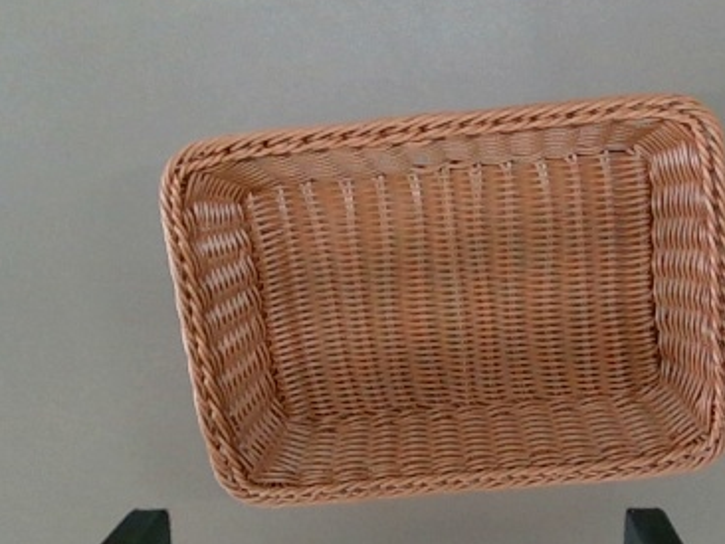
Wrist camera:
**Can the camera see the tape right now? Return JSON.**
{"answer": false}

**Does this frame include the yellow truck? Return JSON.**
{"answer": false}

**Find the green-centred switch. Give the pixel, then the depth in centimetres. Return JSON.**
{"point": null, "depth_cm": null}

**At which pixel can you see the brown basket, and how far away, in centimetres? Return JSON.**
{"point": [444, 129], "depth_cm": 45.1}

